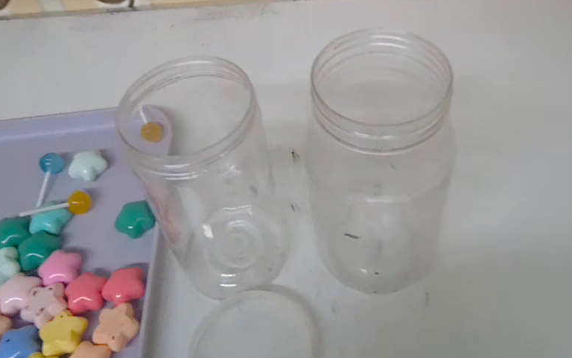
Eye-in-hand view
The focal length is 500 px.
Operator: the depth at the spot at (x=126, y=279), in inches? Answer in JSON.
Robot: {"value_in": 12.0}
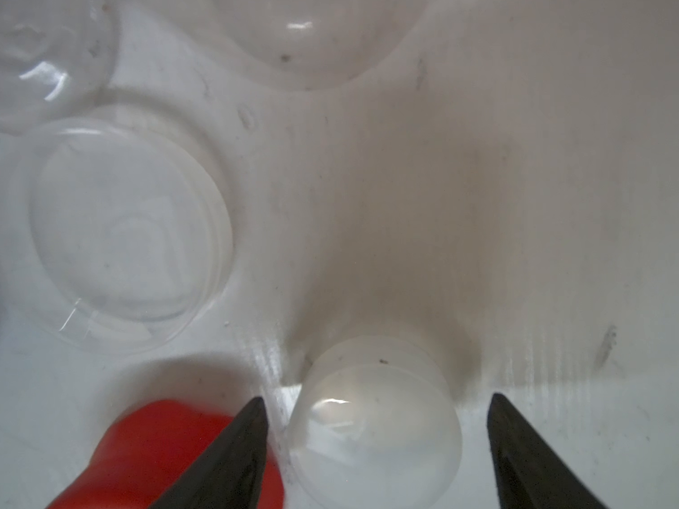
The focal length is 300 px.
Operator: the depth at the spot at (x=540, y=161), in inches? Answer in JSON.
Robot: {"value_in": 3.4}
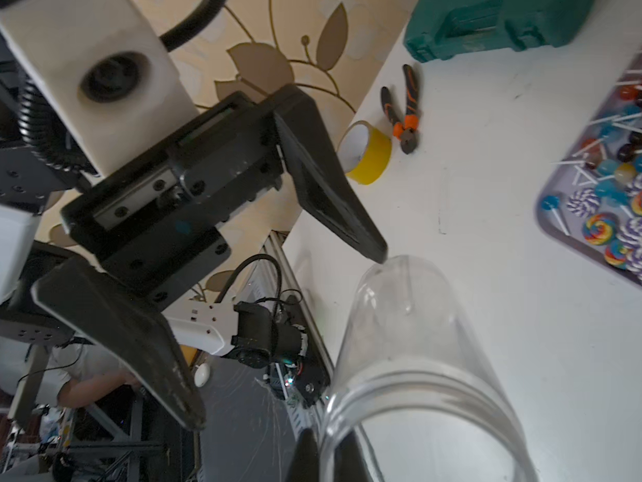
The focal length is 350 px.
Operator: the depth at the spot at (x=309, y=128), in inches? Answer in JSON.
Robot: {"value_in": 7.1}
